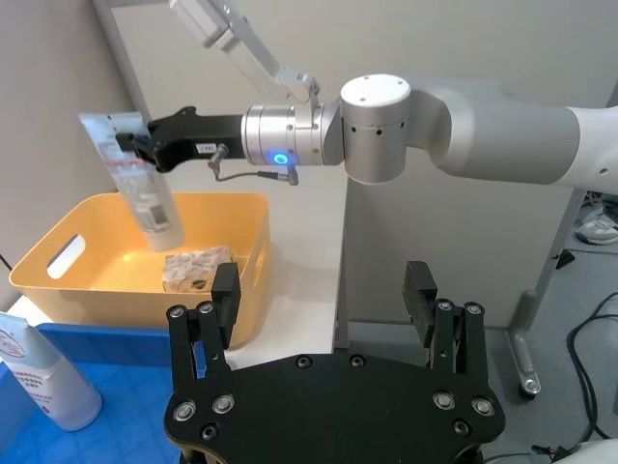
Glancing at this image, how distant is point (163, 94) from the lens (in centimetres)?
76.1

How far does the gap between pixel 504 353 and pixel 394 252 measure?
506mm

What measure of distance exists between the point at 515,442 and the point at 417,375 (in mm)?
1059

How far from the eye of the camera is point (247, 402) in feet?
0.36

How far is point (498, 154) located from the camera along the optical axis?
0.32 metres

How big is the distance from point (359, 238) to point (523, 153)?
2.142 ft

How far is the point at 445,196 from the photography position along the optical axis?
864 millimetres

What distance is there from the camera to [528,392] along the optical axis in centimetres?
99.9

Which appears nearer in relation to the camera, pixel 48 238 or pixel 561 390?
pixel 48 238

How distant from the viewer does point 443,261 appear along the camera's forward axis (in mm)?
989

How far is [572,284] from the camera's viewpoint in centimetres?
135.0

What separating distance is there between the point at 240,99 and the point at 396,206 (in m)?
0.42

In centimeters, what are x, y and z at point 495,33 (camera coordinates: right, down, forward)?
(32.0, -33.9, 64.0)

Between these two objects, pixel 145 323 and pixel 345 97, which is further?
pixel 145 323

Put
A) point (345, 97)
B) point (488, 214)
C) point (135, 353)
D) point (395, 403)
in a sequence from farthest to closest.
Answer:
point (488, 214) > point (135, 353) > point (345, 97) > point (395, 403)

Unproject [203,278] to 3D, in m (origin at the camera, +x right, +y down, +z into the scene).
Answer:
(-0.124, 0.055, 0.450)

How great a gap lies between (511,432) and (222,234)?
906 mm

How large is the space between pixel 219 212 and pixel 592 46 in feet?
2.24

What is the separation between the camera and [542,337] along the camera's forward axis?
1173 mm

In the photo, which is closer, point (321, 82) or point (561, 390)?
point (321, 82)

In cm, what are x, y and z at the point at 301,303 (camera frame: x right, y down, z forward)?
(-0.8, 9.4, 50.8)

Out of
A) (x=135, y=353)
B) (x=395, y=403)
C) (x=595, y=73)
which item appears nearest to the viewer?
(x=395, y=403)

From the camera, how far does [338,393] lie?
0.363ft
